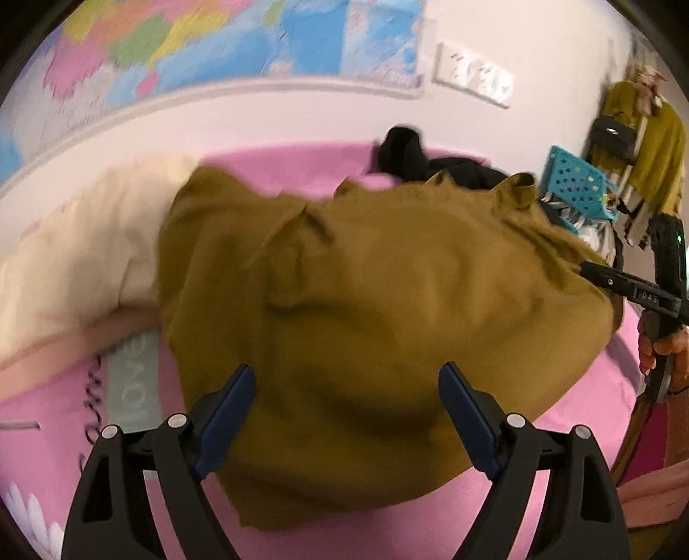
Depth to the surface at (x=503, y=260), please. 0.218m.
The surface at (x=535, y=303) — depth? 0.184m.
Tell me: the surface at (x=294, y=141) or the surface at (x=521, y=294), which is nearer the camera? The surface at (x=521, y=294).
Could you estimate how far the surface at (x=530, y=393) is from the camera? 0.126m.
Depth to the surface at (x=168, y=288), please. 0.139m.
Checking: how far is the surface at (x=335, y=334) from my camera right now? 0.140m.
